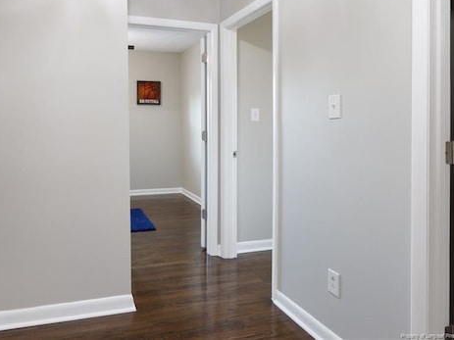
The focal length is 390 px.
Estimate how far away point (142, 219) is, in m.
4.605
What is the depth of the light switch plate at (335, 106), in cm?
203.7
